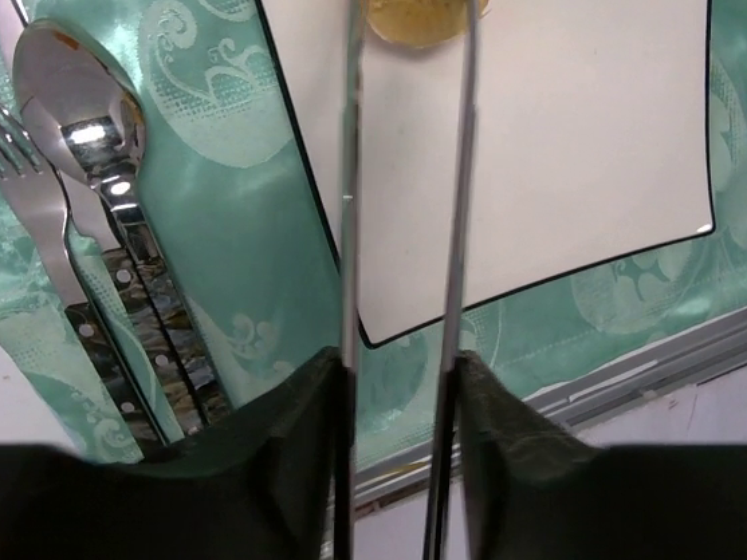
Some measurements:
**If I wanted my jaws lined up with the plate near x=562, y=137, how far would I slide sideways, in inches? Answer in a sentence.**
Laterally, the plate near x=562, y=137 lies away from the gripper tips by 3.1 inches to the right.

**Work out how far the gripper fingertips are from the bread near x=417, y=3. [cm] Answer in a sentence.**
The straight-line distance between the gripper tips and the bread near x=417, y=3 is 13.4 centimetres.

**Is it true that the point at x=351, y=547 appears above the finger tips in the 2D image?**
No.

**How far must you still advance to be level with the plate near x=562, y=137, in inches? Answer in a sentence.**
Along where the gripper points, the separation between its tips and the plate near x=562, y=137 is 6.1 inches.

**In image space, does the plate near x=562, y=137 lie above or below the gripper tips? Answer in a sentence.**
In the photo, the plate near x=562, y=137 is above the gripper tips.

